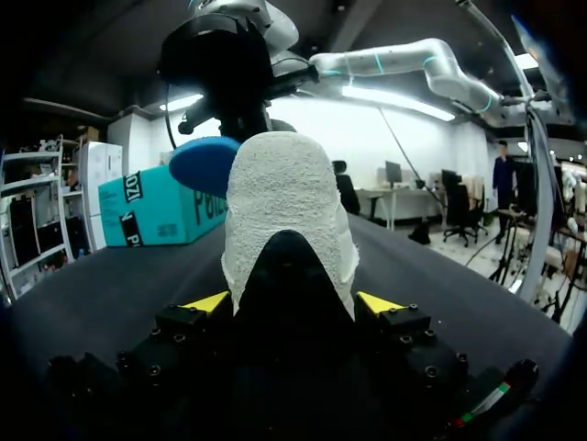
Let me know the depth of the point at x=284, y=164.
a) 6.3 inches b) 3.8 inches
b) 3.8 inches
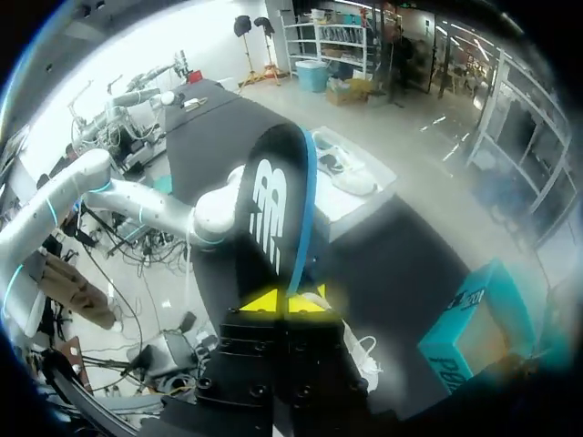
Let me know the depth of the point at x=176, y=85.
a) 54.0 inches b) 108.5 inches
b) 108.5 inches
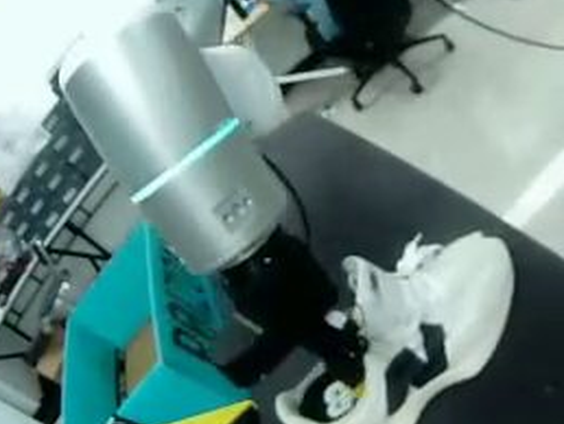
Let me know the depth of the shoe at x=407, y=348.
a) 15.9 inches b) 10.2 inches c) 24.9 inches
a) 15.9 inches
